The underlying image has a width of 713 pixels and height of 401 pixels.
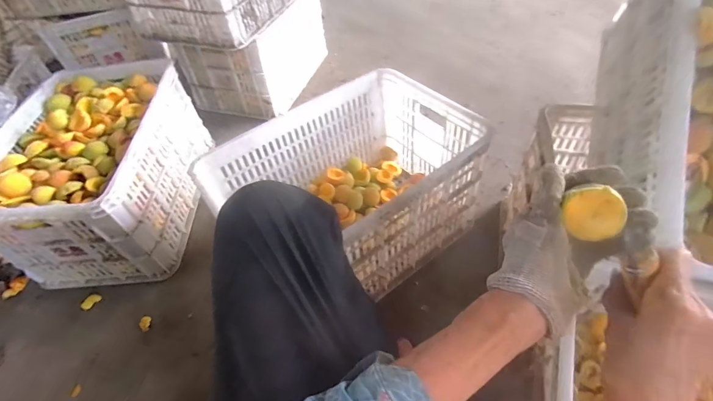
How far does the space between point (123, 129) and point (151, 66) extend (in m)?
0.420

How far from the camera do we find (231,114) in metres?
1.220

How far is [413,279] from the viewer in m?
0.792

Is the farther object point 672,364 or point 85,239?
point 85,239

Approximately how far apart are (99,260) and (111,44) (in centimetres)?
92.0

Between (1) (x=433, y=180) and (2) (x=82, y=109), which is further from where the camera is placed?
(2) (x=82, y=109)

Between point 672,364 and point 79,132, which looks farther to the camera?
point 79,132

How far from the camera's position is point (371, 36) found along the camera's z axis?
1303 millimetres

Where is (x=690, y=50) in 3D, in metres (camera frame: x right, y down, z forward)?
(0.394, -0.177, 0.424)

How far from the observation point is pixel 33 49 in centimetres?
109.5

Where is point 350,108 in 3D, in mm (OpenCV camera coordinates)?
(-14, -215, 840)

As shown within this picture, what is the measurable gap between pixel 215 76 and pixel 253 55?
0.636 ft

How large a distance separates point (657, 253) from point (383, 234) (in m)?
0.409

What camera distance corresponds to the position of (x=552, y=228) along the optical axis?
29.1 centimetres

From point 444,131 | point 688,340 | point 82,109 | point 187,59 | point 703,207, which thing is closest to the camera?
point 688,340

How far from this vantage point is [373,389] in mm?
294

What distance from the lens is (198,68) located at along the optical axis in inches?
44.45

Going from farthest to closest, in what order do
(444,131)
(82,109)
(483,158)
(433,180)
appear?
(82,109) > (444,131) > (483,158) > (433,180)

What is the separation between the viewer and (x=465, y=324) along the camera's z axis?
29.5cm

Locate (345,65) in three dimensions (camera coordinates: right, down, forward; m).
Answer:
(-0.039, -0.492, 1.306)

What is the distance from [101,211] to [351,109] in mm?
546

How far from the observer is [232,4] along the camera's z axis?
873 millimetres

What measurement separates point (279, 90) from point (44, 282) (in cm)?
80.6
